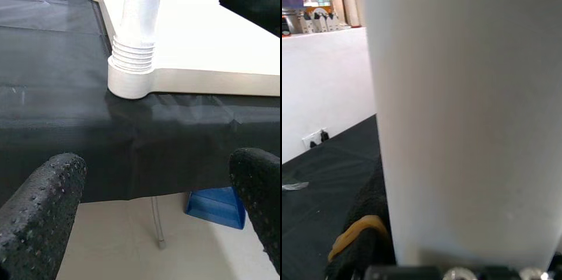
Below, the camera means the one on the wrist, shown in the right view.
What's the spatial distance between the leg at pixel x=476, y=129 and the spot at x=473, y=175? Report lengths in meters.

Roughly 0.011 meters in a straight line.

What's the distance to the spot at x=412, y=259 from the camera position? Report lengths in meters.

0.071 meters.

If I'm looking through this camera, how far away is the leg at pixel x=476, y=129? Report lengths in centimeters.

The leg at pixel x=476, y=129 sits about 4.8 centimeters away.

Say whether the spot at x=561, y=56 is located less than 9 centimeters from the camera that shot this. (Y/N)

Y

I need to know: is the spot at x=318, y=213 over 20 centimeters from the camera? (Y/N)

Y

